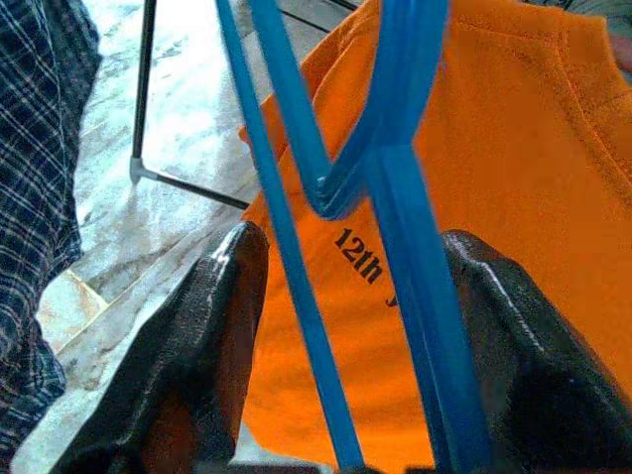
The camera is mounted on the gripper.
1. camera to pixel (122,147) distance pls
Approximately 84.8 centimetres
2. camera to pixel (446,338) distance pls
Approximately 6.8 centimetres
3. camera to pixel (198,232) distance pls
Approximately 83.0 centimetres
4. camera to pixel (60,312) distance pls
Approximately 71.0 centimetres
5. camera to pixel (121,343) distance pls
Approximately 72.0 centimetres
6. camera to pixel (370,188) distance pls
Approximately 7.6 centimetres
